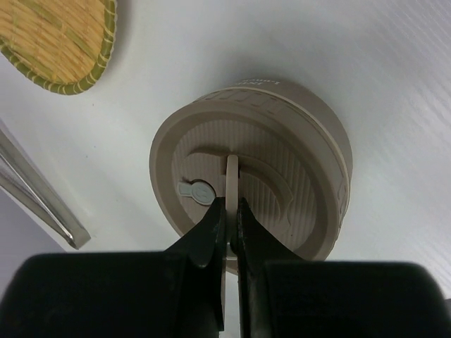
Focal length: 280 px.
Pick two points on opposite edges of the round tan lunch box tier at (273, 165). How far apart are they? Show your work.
Actual size ~ 10.6 cm
Edges: (153, 142), (350, 181)
Size in pixels = sqrt((350 - 153)**2 + (181 - 142)**2) = 201 px
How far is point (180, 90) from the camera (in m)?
0.211
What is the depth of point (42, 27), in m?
0.233
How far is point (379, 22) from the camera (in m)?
0.137
